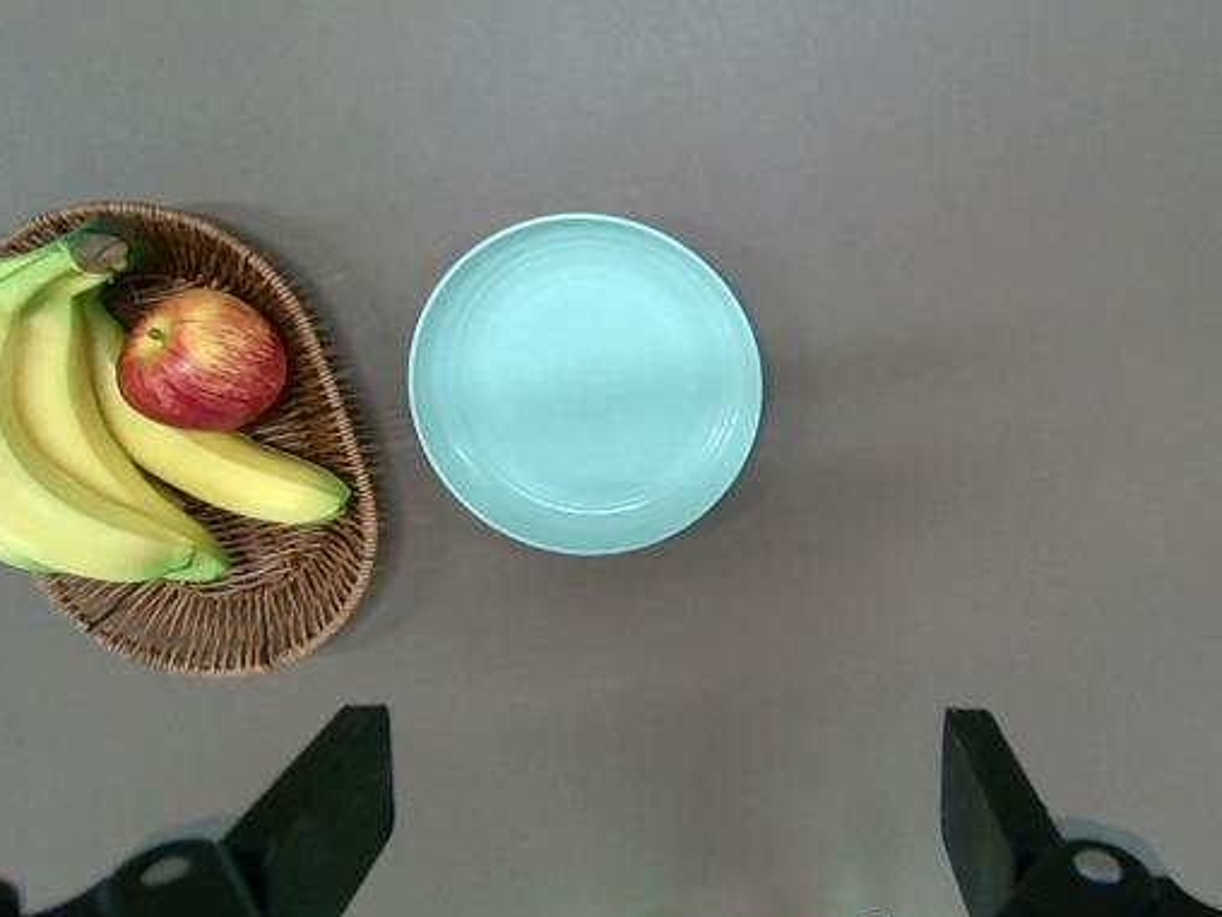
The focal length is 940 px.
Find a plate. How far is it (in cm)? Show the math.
Position in the image: (585, 376)
Edge pixels: (410, 385), (761, 385)
Size in the image = 761 - 410 = 351 px
Physical size ≈ 19.8 cm
Depth = focal length * physical size / size in the image = 940 * 19.8 / 351 = 53.0 cm
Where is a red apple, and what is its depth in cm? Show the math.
Position in the image: (200, 364)
Edge pixels: (202, 290), (202, 427)
Size in the image = 427 - 290 = 137 px
Physical size ≈ 7.1 cm
Depth = focal length * physical size / size in the image = 940 * 7.1 / 137 = 48.7 cm
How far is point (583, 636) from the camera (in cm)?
58.5
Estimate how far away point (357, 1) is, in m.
0.497
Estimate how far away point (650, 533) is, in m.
0.550
